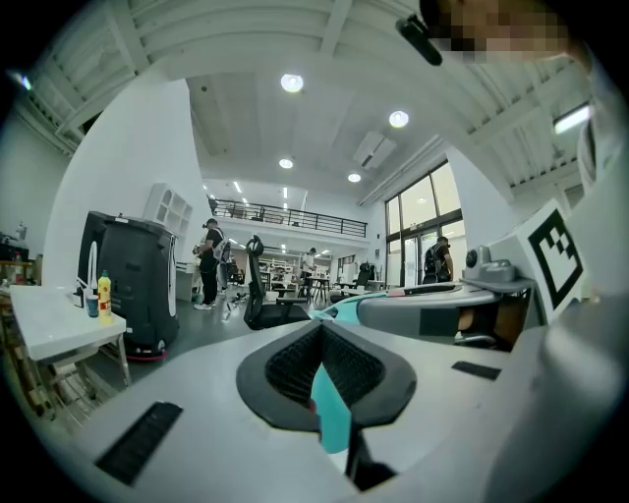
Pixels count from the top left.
Between the point at (322,214) and the point at (371,132), the greater distance from the camera belongs to the point at (322,214).
The depth of the point at (316,210) is 642 centimeters.
The point at (328,212) lies at roughly 647 centimeters from the camera.
As far as I can tell, the point at (408,281) is 443 centimeters from the camera.
The distance between the lens and the point at (224,266) is 235 centimeters.
